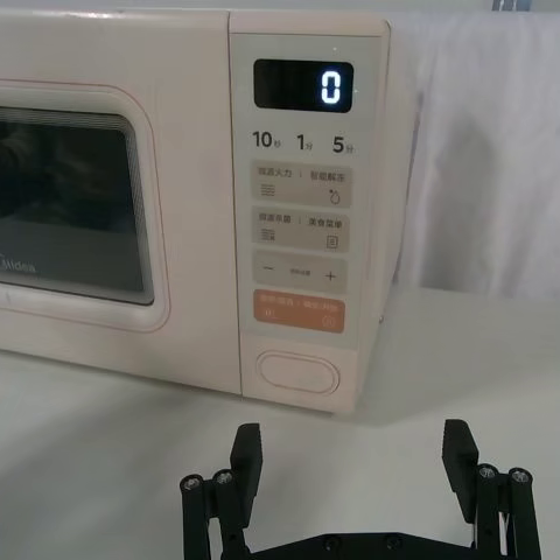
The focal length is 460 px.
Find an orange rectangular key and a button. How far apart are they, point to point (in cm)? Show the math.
Orange rectangular key: at (298, 313), depth ≈ 28.8 cm
Button: at (298, 373), depth ≈ 30.7 cm
Difference in the image plane ≈ 4.2 cm
Depth difference = 30.7 - 28.8 = 1.9 cm
Distance = sqrt(difference in the image plane^2 + depth difference^2) = sqrt(4.2^2 + 1.9^2) = 4.6 cm
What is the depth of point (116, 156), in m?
0.28
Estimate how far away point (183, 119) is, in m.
0.26
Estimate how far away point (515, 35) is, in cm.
50.2
